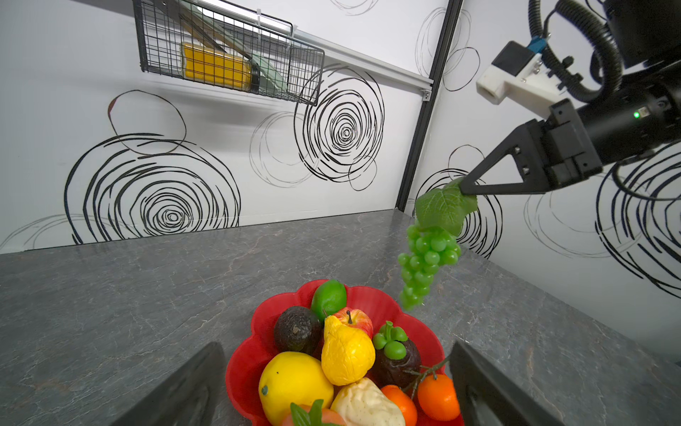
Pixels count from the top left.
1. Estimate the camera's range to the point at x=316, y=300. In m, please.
Roughly 0.336 m from the viewpoint.
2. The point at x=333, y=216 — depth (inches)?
Somewhere near 29.8 in.
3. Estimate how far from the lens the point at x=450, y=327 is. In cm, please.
Estimated at 41.5 cm.
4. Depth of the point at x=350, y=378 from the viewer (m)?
Close to 0.219 m.
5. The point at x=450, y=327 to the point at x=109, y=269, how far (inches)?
Around 23.4 in.
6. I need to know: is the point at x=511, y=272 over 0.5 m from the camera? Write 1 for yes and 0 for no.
1
